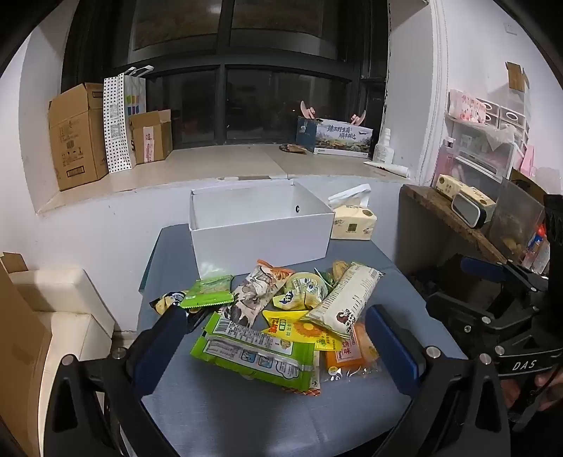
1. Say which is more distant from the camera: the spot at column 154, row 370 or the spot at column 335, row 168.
spot at column 335, row 168
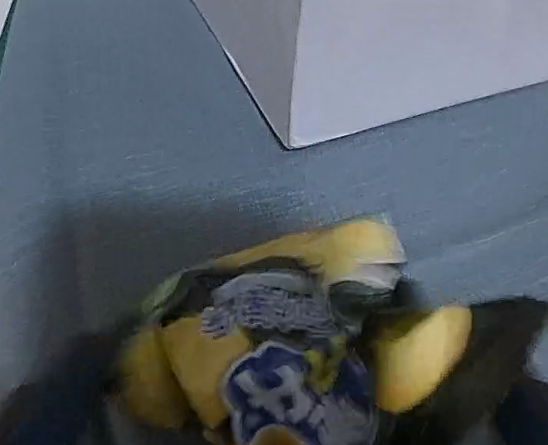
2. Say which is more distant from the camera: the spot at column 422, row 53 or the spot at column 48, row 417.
spot at column 422, row 53
